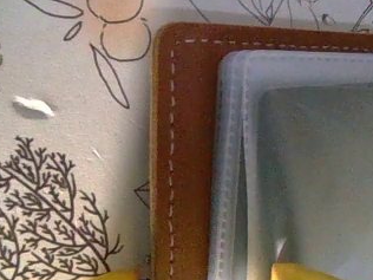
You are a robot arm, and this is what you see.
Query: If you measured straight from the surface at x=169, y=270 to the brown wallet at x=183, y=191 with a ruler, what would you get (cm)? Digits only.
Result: 1.6
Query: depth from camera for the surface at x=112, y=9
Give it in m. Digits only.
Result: 0.083
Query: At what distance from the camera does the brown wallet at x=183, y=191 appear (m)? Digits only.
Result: 0.090
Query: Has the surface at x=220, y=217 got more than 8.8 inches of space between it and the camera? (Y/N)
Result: N
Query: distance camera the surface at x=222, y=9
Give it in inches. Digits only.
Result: 3.6
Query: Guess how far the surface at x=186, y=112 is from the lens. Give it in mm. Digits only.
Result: 88
